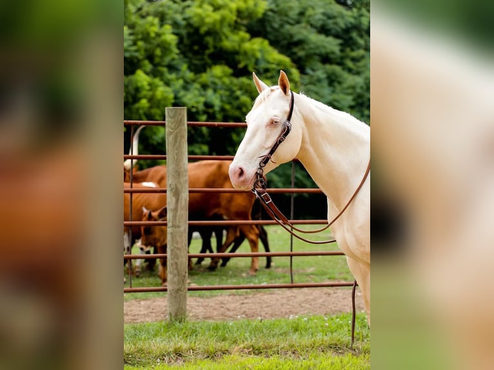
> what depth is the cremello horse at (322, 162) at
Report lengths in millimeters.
4799 mm
